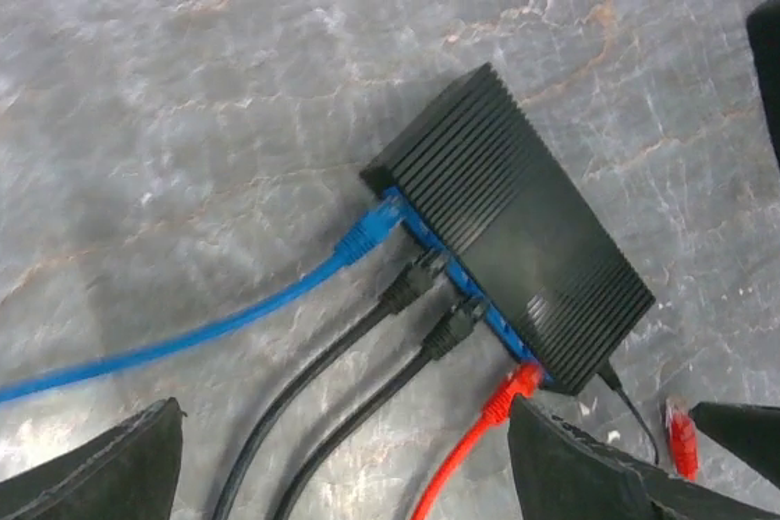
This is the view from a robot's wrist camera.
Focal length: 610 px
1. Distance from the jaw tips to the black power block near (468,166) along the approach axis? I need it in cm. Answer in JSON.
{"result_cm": 13.3}
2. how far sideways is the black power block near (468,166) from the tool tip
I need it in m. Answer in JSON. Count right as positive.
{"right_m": 0.050}
